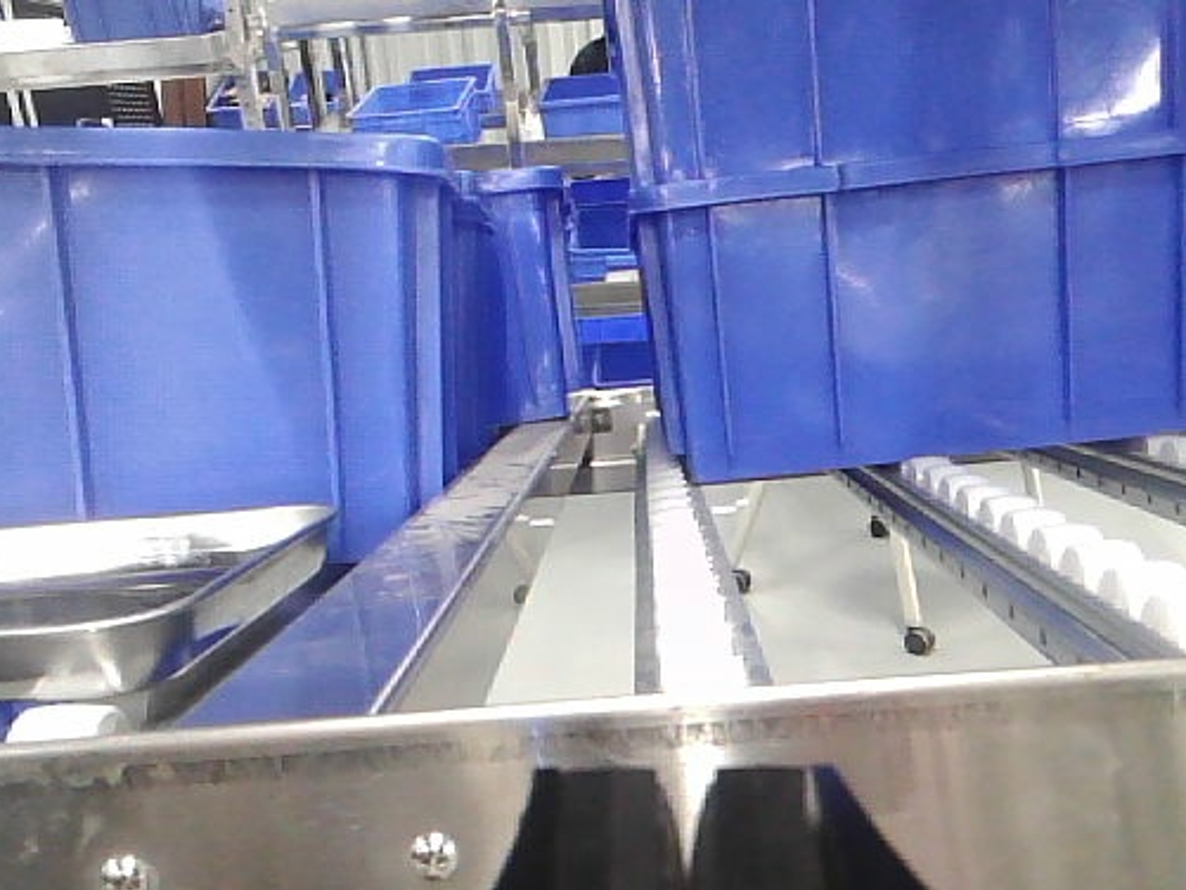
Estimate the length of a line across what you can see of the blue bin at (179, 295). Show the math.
Physical span: about 14.8 cm
Opposite edges: (177, 510), (182, 131)
Span in pixels = sqrt((182 - 177)^2 + (510 - 131)^2) = 379 px
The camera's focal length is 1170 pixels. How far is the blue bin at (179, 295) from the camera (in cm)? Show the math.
Distance from the camera = focal length * physical span / span in pixels = 1170 * 14.8 / 379 = 45.7 cm
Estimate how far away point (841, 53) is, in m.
0.654
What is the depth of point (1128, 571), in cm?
43.8
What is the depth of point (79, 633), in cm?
30.9
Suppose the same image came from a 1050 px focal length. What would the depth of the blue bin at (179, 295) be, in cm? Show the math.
Distance from the camera = focal length * physical span / span in pixels = 1050 * 14.8 / 379 = 41.0 cm
